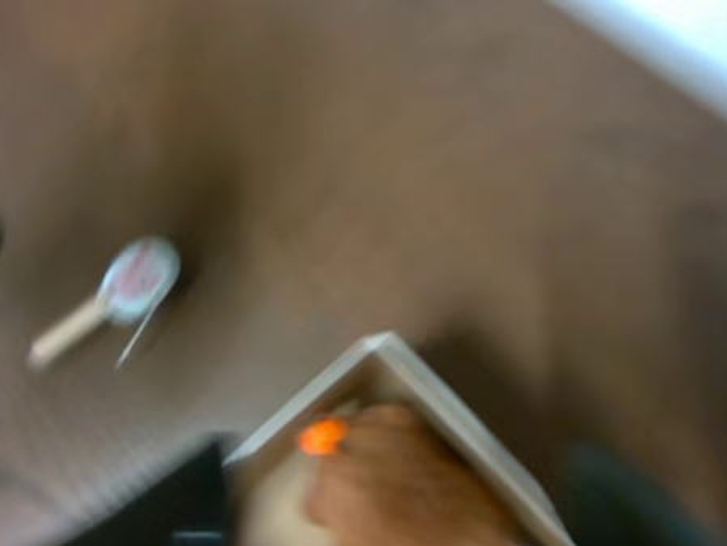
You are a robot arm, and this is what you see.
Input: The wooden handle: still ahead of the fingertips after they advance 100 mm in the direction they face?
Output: Yes.
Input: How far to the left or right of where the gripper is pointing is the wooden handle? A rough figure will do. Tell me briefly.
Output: Maybe 197 mm to the left.
